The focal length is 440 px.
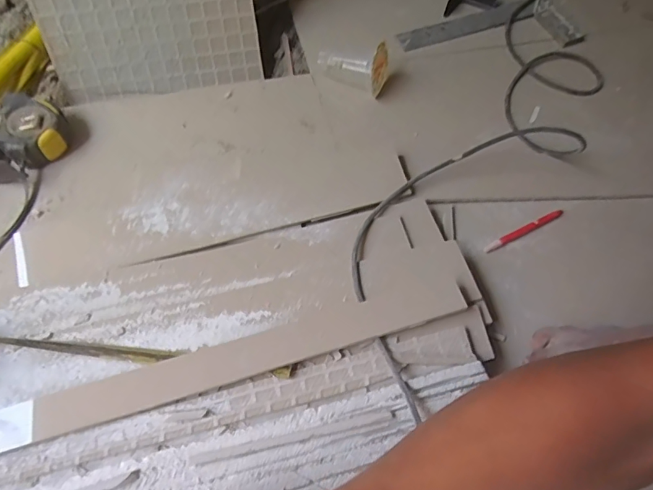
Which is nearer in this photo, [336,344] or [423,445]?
[423,445]

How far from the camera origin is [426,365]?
446 mm

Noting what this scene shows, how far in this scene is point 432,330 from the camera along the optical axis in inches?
18.04

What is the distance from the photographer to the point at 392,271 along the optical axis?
494 millimetres

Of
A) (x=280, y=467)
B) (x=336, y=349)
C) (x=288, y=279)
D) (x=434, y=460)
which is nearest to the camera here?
(x=434, y=460)

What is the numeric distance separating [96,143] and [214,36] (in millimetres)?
235

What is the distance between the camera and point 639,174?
63.1 centimetres

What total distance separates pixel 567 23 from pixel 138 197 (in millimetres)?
734

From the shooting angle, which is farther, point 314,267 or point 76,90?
point 76,90

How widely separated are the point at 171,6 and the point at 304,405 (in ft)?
1.87

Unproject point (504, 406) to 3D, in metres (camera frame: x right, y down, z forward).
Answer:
(0.102, 0.092, 0.253)

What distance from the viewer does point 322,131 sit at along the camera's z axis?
0.63m

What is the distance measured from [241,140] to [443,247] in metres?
0.31

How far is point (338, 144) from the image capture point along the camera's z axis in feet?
2.01

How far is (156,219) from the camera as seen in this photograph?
21.10 inches

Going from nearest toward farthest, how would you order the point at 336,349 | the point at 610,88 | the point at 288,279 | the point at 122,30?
1. the point at 336,349
2. the point at 288,279
3. the point at 122,30
4. the point at 610,88

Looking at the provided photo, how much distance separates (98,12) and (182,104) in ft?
0.53

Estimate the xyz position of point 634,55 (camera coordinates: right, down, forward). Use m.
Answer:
(0.497, -0.305, 0.717)

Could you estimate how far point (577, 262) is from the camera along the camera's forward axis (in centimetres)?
56.9

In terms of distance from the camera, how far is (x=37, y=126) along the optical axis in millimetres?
557

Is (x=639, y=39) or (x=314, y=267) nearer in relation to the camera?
(x=314, y=267)

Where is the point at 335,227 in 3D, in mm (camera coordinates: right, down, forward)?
(11, -21, 534)

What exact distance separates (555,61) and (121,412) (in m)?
0.77
